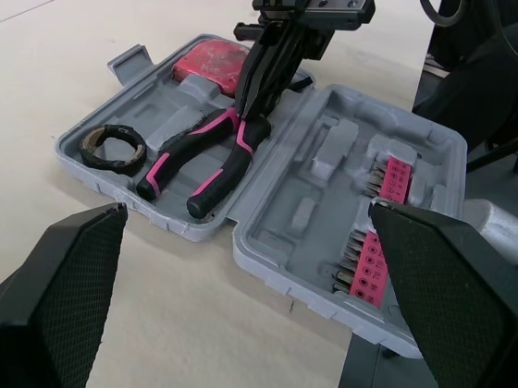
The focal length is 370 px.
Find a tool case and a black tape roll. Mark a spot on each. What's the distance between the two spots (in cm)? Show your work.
Tool case: at (299, 202), depth ≈ 23.5 cm
Black tape roll: at (130, 165), depth ≈ 23.4 cm
Offset in the image plane ≈ 11.1 cm
Depth offset = 23.5 − 23.4 = 0.1 cm
Straight-line distance = √(offset in the image plane² + depth offset²) = √(11.1² + 0.1²) = 11.1 cm
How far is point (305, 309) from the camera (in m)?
0.199
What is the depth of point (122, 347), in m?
0.177
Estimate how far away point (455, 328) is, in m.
0.067
